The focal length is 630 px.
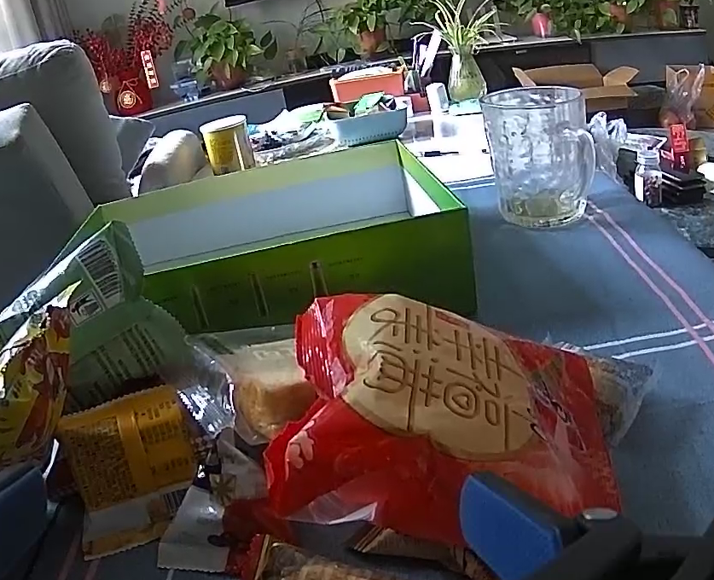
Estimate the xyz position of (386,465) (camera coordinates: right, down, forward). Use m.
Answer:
(0.009, 0.051, 0.181)

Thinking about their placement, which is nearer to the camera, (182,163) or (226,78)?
(182,163)

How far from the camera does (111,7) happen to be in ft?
7.68

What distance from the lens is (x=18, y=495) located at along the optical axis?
0.10 m

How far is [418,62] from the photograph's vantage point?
4.688ft

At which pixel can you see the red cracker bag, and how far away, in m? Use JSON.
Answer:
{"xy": [444, 428], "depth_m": 0.182}

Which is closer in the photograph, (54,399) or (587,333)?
(54,399)

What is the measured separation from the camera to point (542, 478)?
0.19 meters

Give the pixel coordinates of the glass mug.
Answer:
(538, 162)

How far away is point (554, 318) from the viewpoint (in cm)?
35.5

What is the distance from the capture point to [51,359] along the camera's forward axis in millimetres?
208

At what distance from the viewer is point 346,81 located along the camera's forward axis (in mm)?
1371

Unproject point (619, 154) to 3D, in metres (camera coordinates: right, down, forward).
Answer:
(0.496, -0.251, 1.097)

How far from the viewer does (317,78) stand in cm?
237.1

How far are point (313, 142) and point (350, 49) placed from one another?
1358mm

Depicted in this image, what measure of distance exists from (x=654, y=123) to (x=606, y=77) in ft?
0.89

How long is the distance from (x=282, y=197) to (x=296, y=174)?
0.075ft

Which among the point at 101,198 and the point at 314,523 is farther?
the point at 101,198

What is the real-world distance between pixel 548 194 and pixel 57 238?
555 mm
